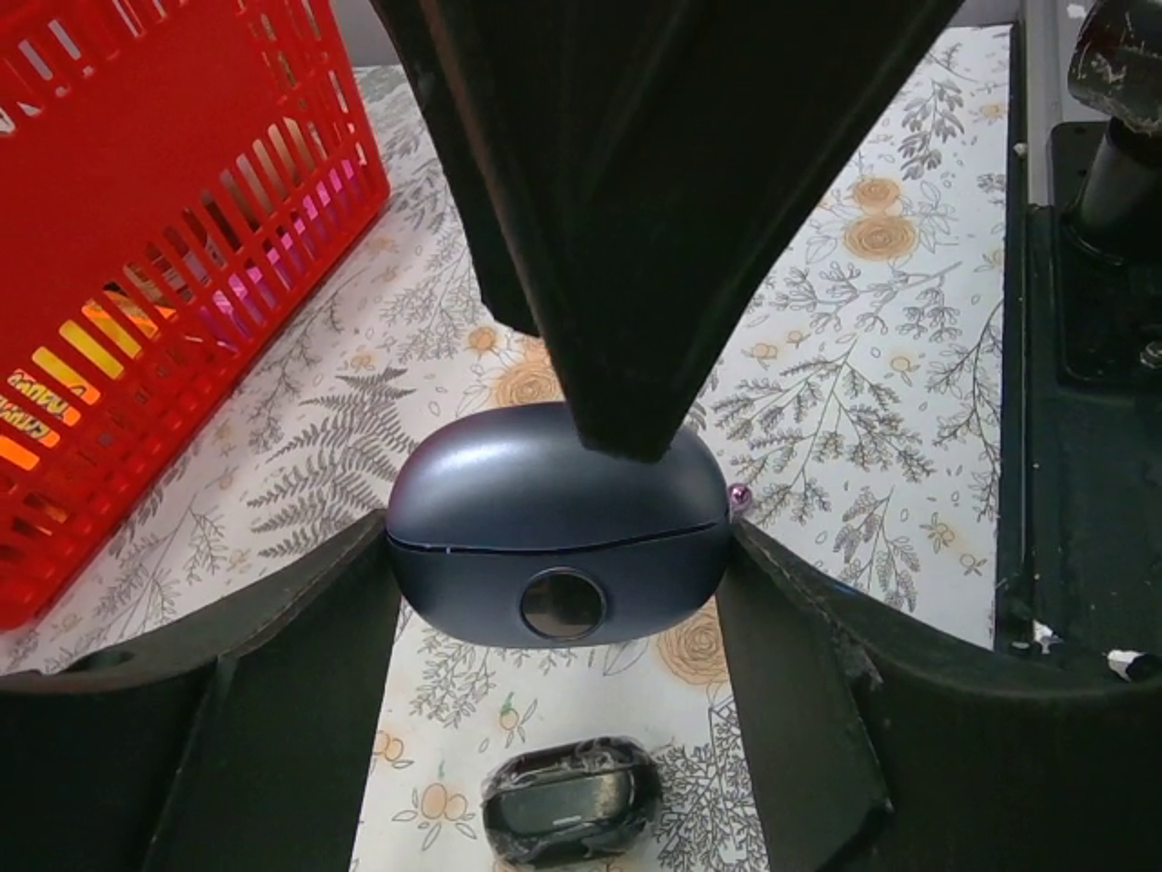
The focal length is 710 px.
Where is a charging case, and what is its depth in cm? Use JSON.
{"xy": [534, 540], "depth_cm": 12.0}
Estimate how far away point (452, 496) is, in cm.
12.1
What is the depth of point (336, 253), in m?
0.507
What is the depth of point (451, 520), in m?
0.121
